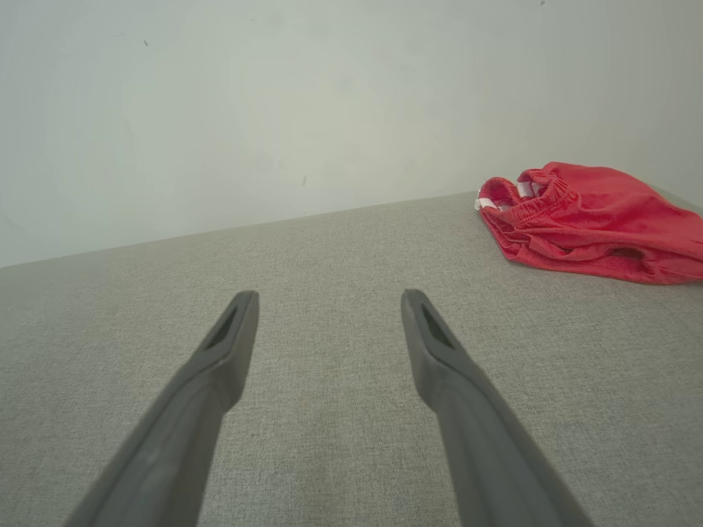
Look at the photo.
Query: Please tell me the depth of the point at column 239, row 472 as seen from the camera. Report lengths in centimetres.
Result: 18.6
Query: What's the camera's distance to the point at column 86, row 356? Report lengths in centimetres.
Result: 27.1
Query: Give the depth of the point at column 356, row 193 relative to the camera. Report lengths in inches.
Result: 24.1
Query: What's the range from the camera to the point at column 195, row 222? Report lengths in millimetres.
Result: 631
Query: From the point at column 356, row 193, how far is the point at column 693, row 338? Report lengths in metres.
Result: 0.474
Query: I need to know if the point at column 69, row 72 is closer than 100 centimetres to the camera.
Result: Yes.
